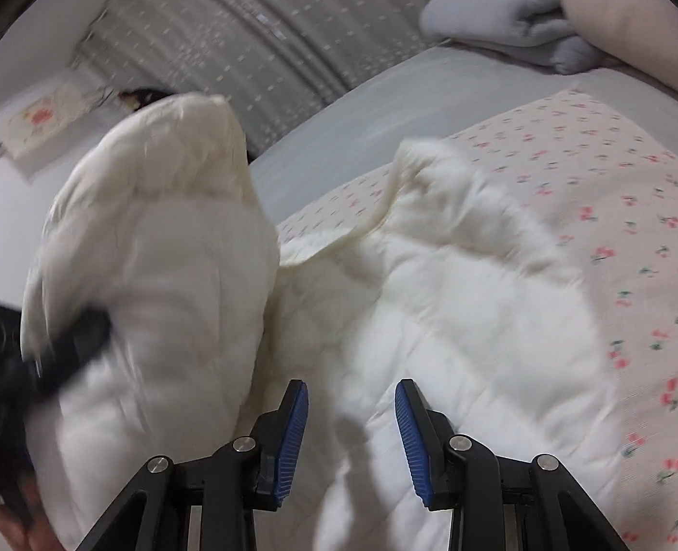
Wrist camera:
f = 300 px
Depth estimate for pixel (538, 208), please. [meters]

About 0.213 m.

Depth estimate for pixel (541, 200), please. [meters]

About 0.216 m.

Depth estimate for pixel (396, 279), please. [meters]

About 0.203 m.

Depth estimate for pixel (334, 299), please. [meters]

About 0.213 m.

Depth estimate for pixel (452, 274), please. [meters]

About 0.183 m.

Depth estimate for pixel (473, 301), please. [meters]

About 0.165 m.

